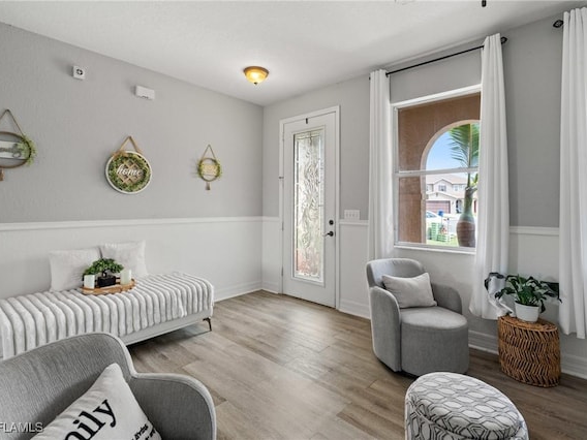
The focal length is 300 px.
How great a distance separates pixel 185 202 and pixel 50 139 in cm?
146

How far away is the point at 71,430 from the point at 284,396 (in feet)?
4.79

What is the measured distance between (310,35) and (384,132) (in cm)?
124

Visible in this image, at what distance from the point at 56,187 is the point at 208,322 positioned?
2.00m

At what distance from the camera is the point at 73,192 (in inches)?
122

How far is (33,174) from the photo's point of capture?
112 inches

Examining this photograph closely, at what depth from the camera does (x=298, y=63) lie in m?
3.35

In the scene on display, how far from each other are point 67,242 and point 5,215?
51cm

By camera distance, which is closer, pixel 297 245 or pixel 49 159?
pixel 49 159

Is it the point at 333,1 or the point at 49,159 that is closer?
the point at 333,1

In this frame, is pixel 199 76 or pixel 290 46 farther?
pixel 199 76

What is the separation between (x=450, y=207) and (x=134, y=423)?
306cm

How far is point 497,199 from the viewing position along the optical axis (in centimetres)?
255

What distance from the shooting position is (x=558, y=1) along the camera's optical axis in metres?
2.24

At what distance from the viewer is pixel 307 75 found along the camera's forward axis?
3.67 meters

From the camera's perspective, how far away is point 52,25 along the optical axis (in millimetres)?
2727

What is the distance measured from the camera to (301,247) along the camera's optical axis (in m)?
4.37

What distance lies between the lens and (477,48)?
2.73 meters

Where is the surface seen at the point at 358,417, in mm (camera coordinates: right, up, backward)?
(401, -1222, -1864)

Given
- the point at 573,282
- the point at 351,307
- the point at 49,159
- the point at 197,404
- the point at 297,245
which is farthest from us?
the point at 297,245

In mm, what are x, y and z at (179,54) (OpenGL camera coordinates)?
(-1178, 1718, -3186)

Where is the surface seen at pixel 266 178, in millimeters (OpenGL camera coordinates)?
(-421, 653, -4758)

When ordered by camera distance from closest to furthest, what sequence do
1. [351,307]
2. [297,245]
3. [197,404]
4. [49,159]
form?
[197,404], [49,159], [351,307], [297,245]
